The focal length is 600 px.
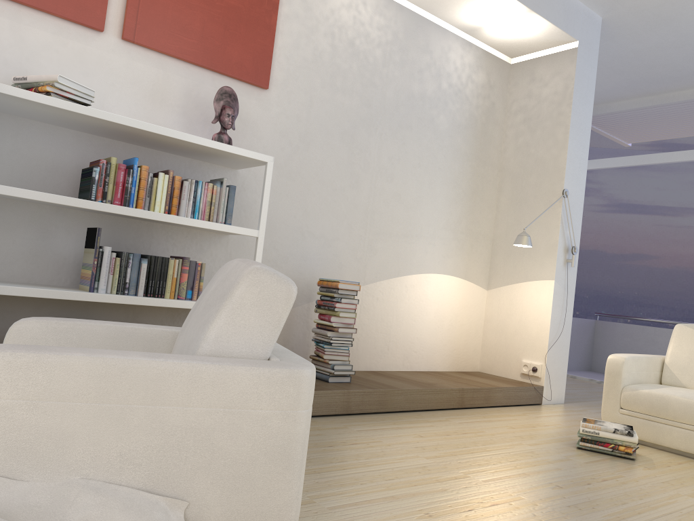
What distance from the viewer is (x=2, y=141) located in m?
3.19

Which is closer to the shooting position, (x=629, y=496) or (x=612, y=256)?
(x=629, y=496)

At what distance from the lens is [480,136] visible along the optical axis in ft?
18.5

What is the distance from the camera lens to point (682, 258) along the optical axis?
1096 cm

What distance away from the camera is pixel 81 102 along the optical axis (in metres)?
3.09

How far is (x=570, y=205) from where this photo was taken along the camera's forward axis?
17.7 ft

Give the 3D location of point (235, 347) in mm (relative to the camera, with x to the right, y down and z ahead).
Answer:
(-309, 241, 1666)

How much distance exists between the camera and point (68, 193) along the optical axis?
11.2 ft

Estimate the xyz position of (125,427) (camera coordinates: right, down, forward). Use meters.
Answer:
(-0.53, 0.40, 1.44)

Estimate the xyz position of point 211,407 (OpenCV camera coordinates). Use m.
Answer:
(-0.34, 0.37, 1.51)

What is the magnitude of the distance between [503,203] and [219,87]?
302 centimetres

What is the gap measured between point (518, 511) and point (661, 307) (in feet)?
32.6

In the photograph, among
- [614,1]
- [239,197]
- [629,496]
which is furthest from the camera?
[614,1]

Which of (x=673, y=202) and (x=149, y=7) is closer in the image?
(x=149, y=7)

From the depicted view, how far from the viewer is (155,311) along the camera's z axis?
374 centimetres

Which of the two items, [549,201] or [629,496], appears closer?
[629,496]

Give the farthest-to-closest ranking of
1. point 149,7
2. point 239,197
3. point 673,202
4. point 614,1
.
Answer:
point 673,202 > point 614,1 > point 239,197 > point 149,7

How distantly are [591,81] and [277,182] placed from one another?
10.5ft

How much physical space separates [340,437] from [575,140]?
142 inches

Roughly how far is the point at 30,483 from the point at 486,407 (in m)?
3.91

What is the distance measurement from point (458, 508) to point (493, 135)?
4.16m

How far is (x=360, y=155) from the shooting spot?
4.74 metres

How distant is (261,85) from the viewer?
4.12 meters
